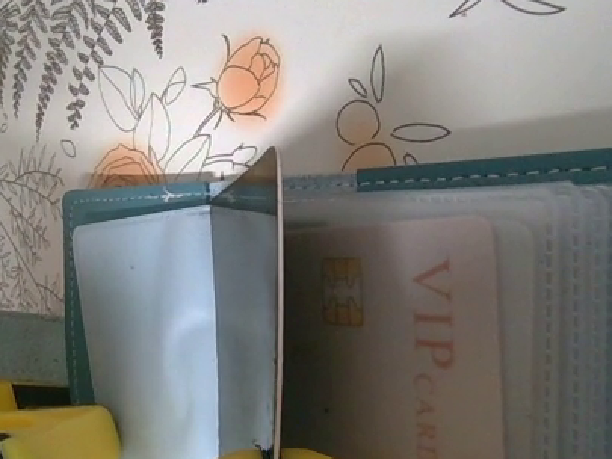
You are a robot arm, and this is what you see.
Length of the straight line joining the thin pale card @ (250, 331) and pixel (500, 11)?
It comes to 72mm.
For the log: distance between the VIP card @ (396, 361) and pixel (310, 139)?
Estimated: 51mm.
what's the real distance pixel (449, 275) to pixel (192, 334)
Roughly 73mm.
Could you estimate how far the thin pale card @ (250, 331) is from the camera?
Around 117mm.
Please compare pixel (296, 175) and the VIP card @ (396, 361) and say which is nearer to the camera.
Closer: the VIP card @ (396, 361)
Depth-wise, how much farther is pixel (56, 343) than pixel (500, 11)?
Roughly 82mm.
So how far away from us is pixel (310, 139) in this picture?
That's 123mm.
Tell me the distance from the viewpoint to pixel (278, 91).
I'd estimate 128mm.
